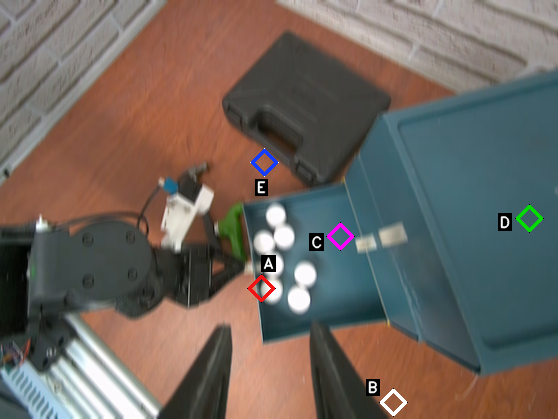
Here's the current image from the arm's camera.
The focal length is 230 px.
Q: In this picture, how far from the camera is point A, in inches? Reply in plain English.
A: Point A appears at a camera distance of 13.9 in.
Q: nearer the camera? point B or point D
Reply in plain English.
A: In this photo, of point B and point D, the one closer to the camera is point D.
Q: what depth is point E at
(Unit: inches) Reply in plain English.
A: The camera sees point E at a depth of 17.1 in.
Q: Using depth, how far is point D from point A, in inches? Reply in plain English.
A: Point A lies at a distance from point D of about 11.6 in.
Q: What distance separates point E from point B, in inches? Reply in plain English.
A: A straight line from point E to point B would be 15.8 in long.
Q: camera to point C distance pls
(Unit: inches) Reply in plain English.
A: From the lens, point C is about 15.5 in away.
